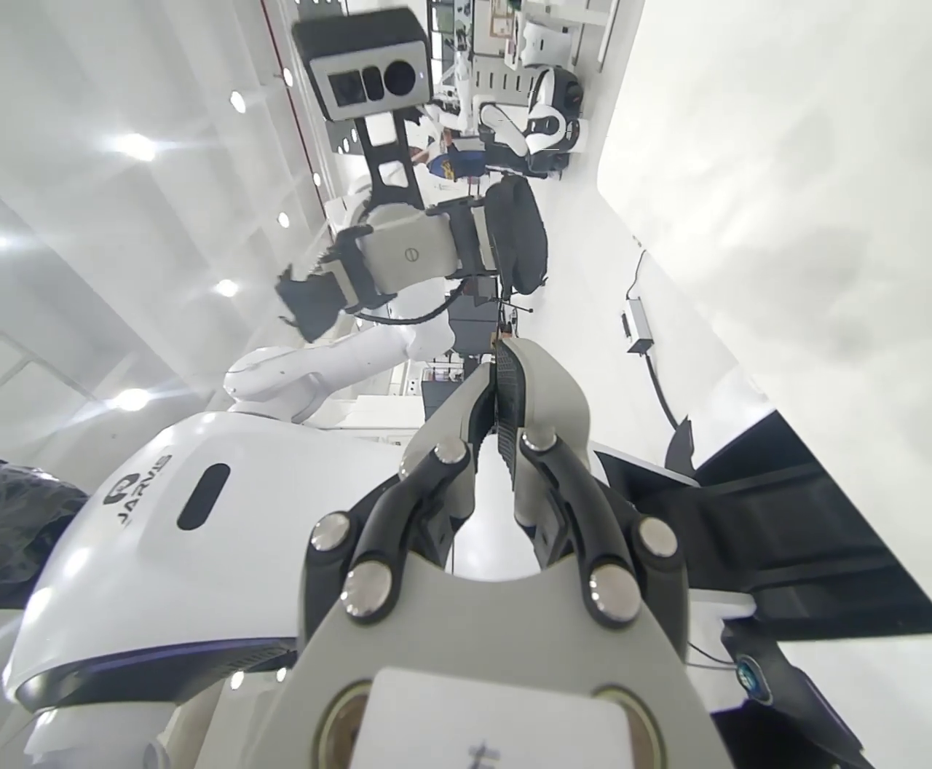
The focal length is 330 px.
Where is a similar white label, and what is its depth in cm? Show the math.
Position in the image: (496, 718)
Edges: (362, 719), (628, 719)
Span in the image = 628 − 362 = 266 px
Actual span ≈ 3.7 cm
Depth = focal length × actual span ÷ span in the image = 330 × 3.7 ÷ 266 = 4.6 cm
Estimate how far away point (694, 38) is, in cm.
36.3
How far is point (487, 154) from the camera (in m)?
3.005
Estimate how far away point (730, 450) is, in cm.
67.0
